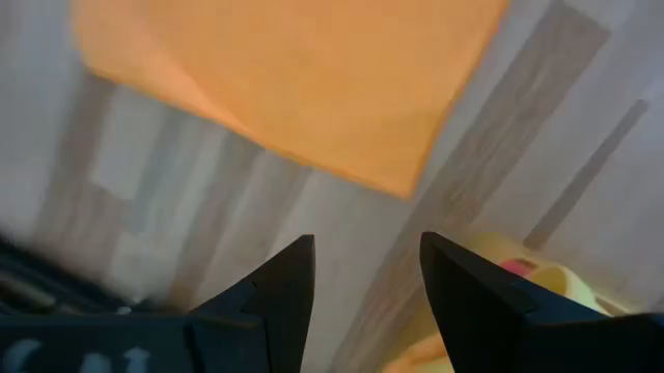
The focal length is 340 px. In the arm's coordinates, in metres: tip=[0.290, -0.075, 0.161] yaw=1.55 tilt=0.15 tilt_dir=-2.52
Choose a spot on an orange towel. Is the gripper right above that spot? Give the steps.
Orange towel: pixel (330, 77)
Going straight down, the gripper lands at: (366, 166)
Gap right in the picture ≈ -0.027 m
Gap up in the picture ≈ 0.068 m
Picture right, in the arm's axes = (cos(yaw), sin(yaw)) = (cos(1.55), sin(1.55)) = (0.021, 1.000)
Picture up, in the arm's axes = (-sin(yaw), cos(yaw)) = (-1.000, 0.021)
Move = gap right * picture right + gap up * picture up = -0.027 * (0.021, 1.000) + 0.068 * (-1.000, 0.021) = (-0.069, -0.026) m
Target = tip + move = (0.290, -0.075) + (-0.069, -0.026) = (0.221, -0.101) m
Length of the move = sqrt((-0.069)^2 + (-0.026)^2) = 0.074 m
Lined up (within 0.02 m)? 0.074 >= 0.02, so no
